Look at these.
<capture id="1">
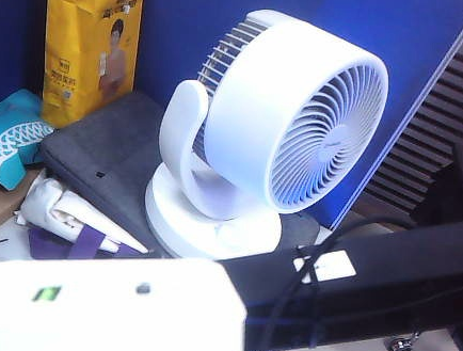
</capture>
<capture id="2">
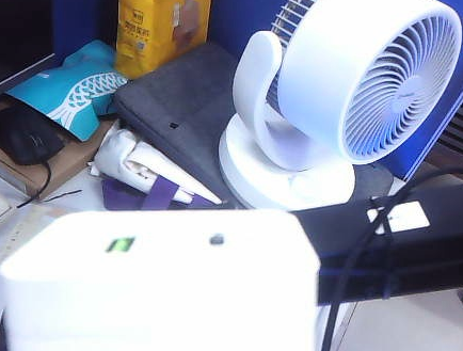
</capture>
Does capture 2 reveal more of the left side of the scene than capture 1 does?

yes

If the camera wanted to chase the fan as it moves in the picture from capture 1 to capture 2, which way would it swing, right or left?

right

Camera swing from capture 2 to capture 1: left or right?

right

